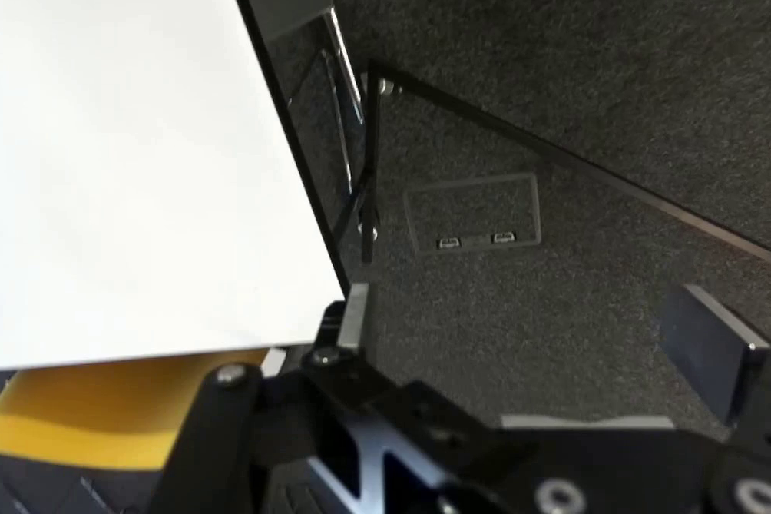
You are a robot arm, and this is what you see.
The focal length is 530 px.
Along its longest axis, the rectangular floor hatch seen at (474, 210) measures 13.7 in.
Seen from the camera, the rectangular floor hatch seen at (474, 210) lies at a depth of 54.2 in.
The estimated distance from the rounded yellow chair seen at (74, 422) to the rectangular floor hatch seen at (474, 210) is 37.7 in.
